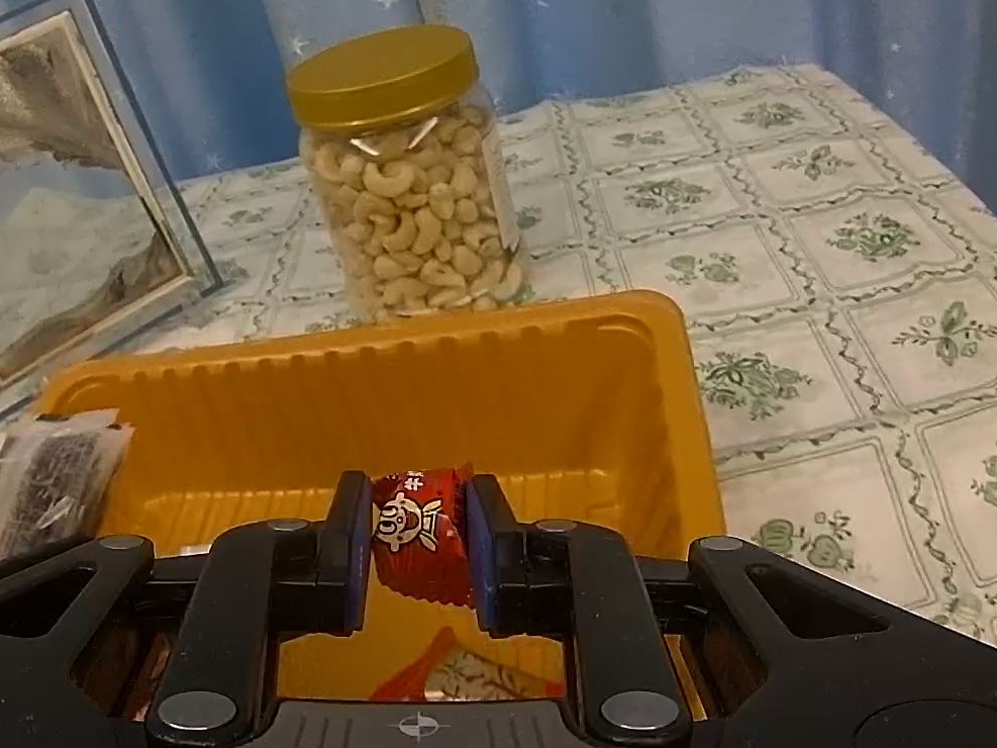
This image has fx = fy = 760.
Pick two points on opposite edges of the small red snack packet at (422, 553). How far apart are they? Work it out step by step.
Physical span: about 2.4 cm
Endpoints: (422, 599), (423, 471)
Apparent span = sqrt((423 - 422)^2 + (599 - 471)^2) = 128 px
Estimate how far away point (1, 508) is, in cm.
18.3
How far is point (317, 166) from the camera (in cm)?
36.2
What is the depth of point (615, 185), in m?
0.468
